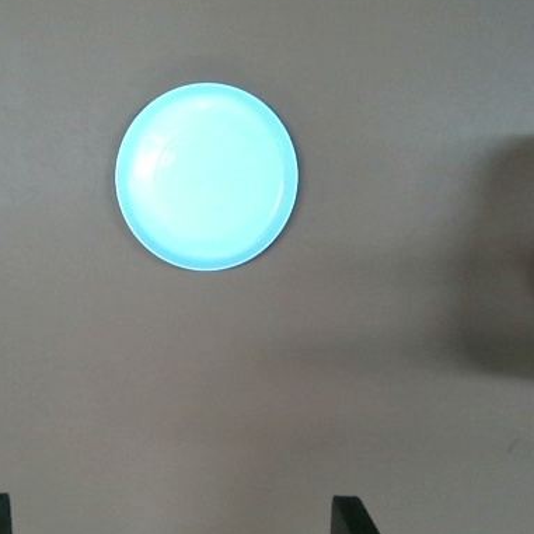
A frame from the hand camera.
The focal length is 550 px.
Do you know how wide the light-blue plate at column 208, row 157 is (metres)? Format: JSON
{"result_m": 0.186}
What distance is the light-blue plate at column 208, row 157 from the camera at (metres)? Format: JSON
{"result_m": 0.555}
